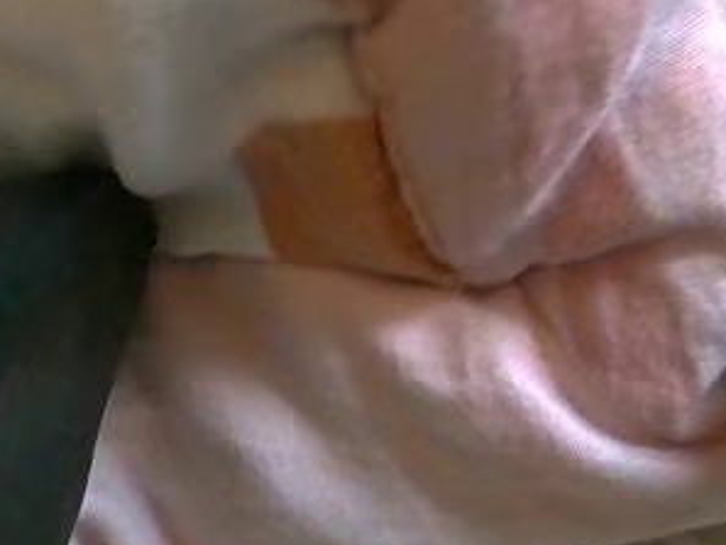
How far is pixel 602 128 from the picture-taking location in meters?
0.07

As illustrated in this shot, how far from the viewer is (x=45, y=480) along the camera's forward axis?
3.18 inches

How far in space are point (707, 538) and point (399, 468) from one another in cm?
3.5

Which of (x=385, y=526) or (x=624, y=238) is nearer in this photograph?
(x=624, y=238)

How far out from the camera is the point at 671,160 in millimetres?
72

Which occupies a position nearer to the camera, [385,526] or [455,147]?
[455,147]

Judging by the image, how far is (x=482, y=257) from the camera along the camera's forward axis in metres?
0.08

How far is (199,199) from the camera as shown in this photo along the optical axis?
93 mm

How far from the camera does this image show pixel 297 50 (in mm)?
76

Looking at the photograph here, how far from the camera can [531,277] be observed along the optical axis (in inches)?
3.41

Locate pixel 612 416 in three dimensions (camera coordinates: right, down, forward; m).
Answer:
(0.022, 0.013, 0.087)

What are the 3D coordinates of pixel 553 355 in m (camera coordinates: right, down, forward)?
(0.017, 0.007, 0.087)

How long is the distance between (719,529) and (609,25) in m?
0.06

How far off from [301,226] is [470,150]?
2.2cm

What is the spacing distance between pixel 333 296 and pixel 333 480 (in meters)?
0.02

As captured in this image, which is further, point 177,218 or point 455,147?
point 177,218

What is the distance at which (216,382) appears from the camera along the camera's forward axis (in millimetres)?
99

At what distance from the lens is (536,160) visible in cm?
7.0

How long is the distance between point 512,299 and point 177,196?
0.107 ft

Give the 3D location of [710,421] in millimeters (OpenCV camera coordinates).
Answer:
(31, 13, 88)
